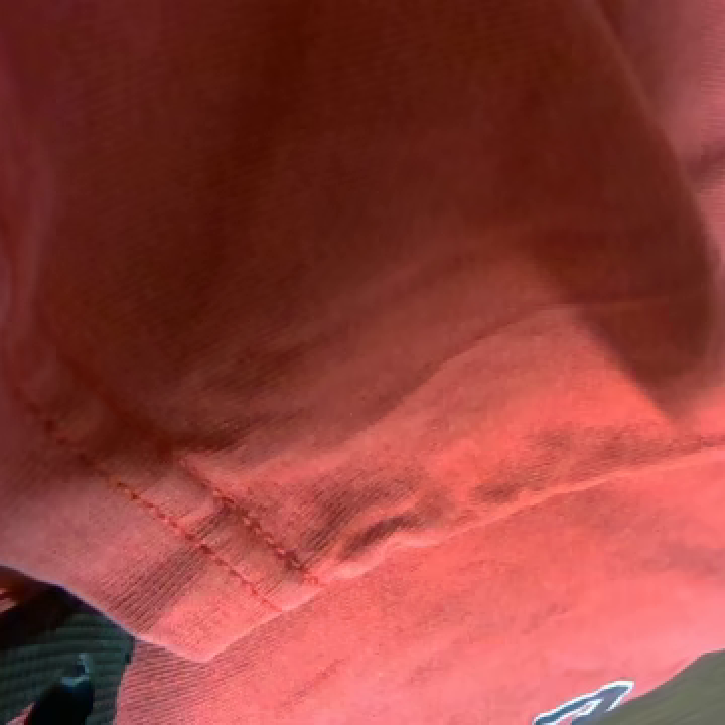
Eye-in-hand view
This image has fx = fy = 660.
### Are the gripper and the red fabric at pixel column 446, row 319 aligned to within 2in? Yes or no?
Yes.

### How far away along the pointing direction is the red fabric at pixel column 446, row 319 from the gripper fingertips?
15mm.

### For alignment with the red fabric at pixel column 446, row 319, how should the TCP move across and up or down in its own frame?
1mm right / 37mm up.

